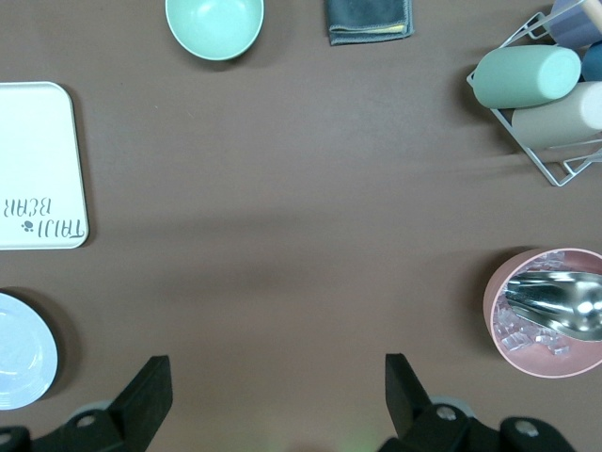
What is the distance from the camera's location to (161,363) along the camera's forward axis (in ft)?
0.462

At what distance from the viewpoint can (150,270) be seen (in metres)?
0.617

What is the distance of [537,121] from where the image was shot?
0.462m

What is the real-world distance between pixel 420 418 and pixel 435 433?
0.011 meters

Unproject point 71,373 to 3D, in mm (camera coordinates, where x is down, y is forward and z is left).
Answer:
(267, 659, 425)

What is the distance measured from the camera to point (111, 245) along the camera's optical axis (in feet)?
2.007

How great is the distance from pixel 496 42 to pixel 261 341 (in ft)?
1.976

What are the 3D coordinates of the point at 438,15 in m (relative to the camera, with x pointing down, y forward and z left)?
(-0.312, 0.531, -0.200)

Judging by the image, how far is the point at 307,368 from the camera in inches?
25.23

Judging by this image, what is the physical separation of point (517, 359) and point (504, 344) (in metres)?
0.028

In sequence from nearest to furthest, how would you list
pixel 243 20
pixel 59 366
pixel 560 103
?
1. pixel 560 103
2. pixel 243 20
3. pixel 59 366

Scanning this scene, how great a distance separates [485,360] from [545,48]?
487 millimetres

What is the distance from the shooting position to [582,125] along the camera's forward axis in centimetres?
40.8

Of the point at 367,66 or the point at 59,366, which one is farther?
the point at 59,366

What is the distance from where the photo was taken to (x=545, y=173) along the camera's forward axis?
561 mm

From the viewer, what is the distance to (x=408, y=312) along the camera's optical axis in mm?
616

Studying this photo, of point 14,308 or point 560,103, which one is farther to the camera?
point 14,308

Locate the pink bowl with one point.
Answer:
(534, 361)
